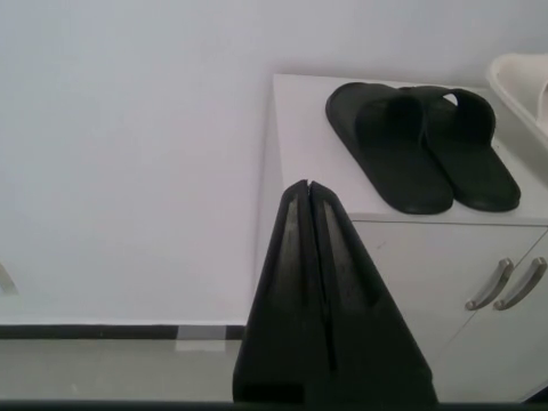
Query: Check the photo: how much farther is the spot at pixel (x=177, y=105) than the black slippers at (x=416, y=143)?
Result: About 7.6 inches.
Query: Which sits further from the lens, the spot at pixel (x=506, y=74) or the spot at pixel (x=169, y=159)?
Result: The spot at pixel (x=169, y=159).
Query: What's the depth of the spot at pixel (x=114, y=364) in this frame?
Result: About 39.1 inches.
Query: Let me know the depth of the spot at pixel (x=198, y=158).
Result: About 26.3 inches.
Query: Estimate depth: the spot at pixel (x=67, y=118).
Result: About 23.8 inches.
